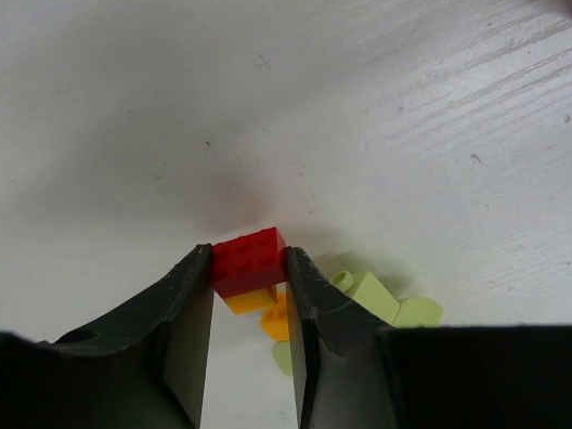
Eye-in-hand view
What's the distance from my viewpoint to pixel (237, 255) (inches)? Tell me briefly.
5.5 in from the camera.
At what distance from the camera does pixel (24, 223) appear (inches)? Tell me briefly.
6.5 in, roughly.
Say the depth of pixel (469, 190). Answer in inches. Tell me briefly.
About 6.2 in.
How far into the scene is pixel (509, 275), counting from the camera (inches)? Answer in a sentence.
The depth is 7.2 in.
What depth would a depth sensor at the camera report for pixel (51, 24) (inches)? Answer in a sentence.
It's roughly 4.8 in from the lens.
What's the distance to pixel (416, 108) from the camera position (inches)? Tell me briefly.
Depth: 5.5 in.
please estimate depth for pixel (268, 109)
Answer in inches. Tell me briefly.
5.5 in, roughly.
